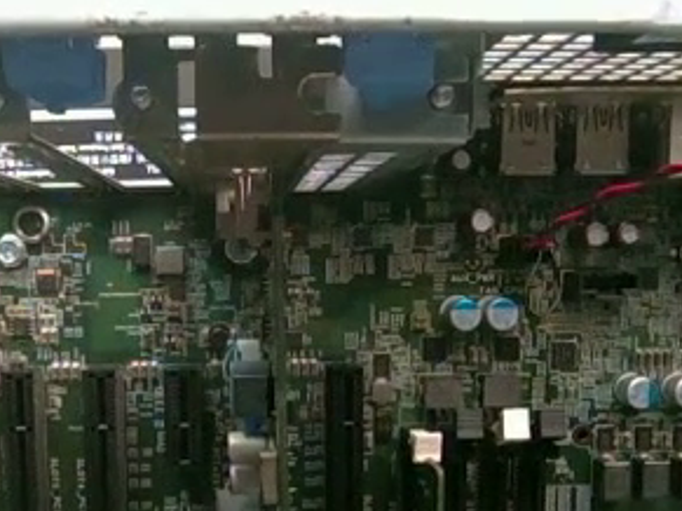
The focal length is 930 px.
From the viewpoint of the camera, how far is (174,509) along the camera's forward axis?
233mm

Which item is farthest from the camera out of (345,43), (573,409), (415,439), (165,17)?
(573,409)

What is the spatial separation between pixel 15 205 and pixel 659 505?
0.18 metres

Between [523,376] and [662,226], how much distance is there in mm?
52

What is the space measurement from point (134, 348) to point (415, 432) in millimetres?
74

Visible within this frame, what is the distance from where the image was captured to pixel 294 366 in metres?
0.23

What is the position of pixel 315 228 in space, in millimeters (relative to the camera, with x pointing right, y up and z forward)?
(-7, 7, 237)

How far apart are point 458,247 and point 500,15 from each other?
153 mm

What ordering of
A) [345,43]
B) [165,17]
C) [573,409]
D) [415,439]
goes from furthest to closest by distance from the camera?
[573,409], [415,439], [345,43], [165,17]

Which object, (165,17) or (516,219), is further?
(516,219)

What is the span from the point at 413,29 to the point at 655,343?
0.584 ft

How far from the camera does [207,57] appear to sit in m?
0.12

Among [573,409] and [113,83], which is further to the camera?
[573,409]

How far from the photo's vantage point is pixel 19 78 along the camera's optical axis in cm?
11.4

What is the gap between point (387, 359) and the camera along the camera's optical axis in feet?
0.78

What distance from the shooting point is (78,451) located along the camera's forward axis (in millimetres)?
229

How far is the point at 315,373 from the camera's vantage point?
0.24m

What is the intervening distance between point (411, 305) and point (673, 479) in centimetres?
8.2

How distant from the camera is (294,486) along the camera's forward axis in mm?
235

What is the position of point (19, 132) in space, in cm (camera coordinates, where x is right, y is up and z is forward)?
(-4.5, 1.7, 12.8)

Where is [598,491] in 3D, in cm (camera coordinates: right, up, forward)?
(6.7, -6.2, 24.2)

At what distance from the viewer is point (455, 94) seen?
13.0cm
